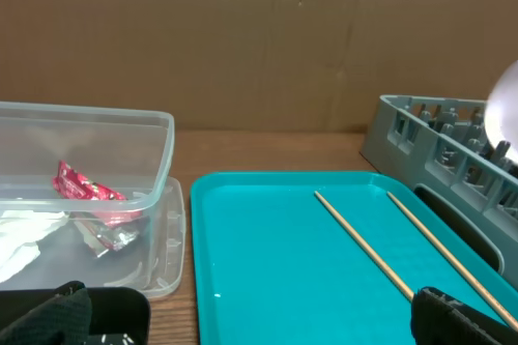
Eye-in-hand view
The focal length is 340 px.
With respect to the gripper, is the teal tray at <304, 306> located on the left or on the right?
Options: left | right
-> right
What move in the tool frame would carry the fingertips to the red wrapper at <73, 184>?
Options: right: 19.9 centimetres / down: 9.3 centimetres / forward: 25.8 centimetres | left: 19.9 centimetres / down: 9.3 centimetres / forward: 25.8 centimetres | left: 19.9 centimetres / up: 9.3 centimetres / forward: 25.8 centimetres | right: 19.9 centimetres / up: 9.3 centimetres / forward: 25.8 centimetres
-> left: 19.9 centimetres / down: 9.3 centimetres / forward: 25.8 centimetres
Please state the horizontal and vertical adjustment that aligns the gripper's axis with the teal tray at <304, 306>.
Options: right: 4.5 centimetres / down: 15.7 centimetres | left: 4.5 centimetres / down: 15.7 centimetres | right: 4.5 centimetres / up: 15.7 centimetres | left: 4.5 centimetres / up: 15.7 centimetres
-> right: 4.5 centimetres / down: 15.7 centimetres
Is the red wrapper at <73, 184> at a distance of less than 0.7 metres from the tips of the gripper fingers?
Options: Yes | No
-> Yes
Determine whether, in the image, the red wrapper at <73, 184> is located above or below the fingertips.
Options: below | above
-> above
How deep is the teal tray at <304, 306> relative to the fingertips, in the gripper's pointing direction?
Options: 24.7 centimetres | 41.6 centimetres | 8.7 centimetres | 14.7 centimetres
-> 14.7 centimetres
